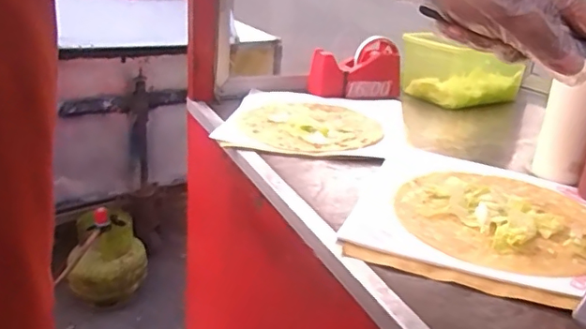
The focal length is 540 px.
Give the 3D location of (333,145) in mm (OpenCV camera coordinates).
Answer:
(53, -24, 698)

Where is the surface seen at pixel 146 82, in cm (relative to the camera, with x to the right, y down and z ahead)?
(-53.2, -30.2, 198.8)

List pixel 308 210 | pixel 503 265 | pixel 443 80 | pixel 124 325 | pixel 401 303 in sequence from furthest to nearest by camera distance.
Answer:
pixel 124 325, pixel 443 80, pixel 308 210, pixel 503 265, pixel 401 303

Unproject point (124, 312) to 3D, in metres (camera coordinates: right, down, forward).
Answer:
(-0.607, 0.534, 1.975)

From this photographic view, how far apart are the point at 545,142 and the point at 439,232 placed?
238 millimetres

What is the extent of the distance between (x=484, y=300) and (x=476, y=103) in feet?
2.018

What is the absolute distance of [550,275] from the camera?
0.446 m

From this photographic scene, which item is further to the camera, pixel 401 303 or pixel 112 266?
pixel 112 266

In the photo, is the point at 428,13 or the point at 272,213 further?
the point at 272,213

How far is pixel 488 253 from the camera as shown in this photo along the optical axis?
18.52 inches

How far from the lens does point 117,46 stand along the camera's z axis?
182.6 centimetres

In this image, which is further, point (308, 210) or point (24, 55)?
point (308, 210)

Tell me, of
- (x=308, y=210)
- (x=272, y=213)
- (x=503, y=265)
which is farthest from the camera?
(x=272, y=213)

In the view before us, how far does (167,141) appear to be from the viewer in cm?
210.1

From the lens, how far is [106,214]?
1959 millimetres

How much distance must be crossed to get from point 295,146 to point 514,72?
1.782ft

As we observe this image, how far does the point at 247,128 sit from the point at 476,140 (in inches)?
13.02

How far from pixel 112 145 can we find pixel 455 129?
1.556m

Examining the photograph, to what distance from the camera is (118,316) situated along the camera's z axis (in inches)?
76.81

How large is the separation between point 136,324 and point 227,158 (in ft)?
4.614

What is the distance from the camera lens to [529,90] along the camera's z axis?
1106mm

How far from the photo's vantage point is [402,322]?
1.247ft

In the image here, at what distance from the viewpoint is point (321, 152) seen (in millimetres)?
683
